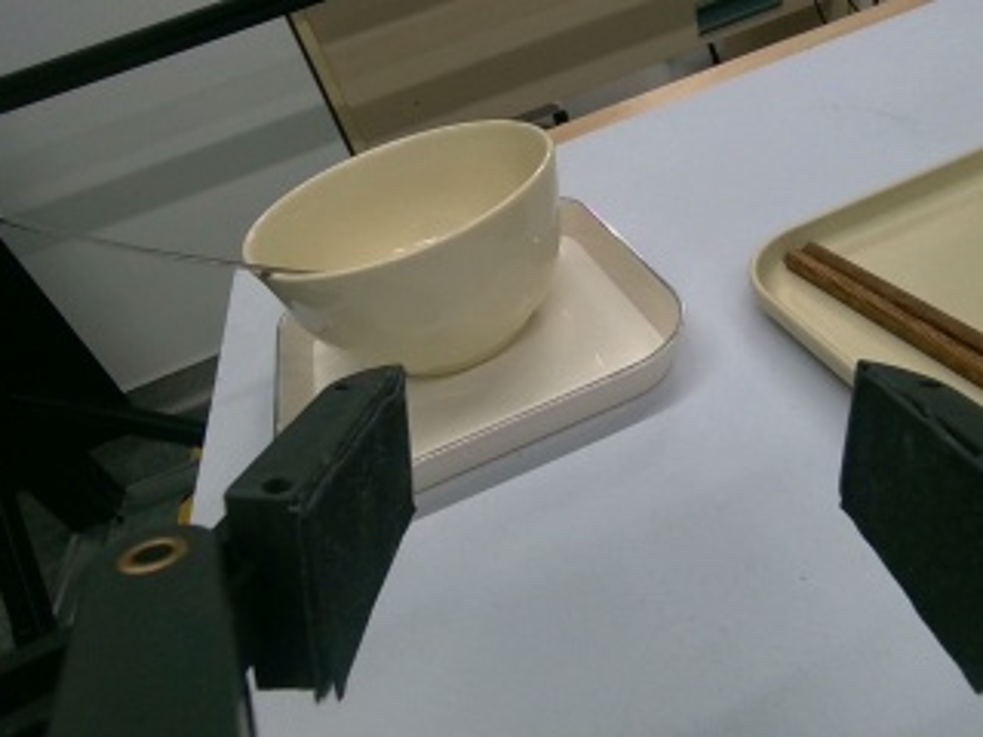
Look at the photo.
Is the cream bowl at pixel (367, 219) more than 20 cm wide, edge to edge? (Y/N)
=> N
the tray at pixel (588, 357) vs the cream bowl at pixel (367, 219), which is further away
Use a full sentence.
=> Of the tray at pixel (588, 357) and the cream bowl at pixel (367, 219), the more distant from the viewpoint is the cream bowl.
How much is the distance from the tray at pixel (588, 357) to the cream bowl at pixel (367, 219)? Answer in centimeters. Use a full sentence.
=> The vector from the tray at pixel (588, 357) to the cream bowl at pixel (367, 219) has a length of 12.3 cm.
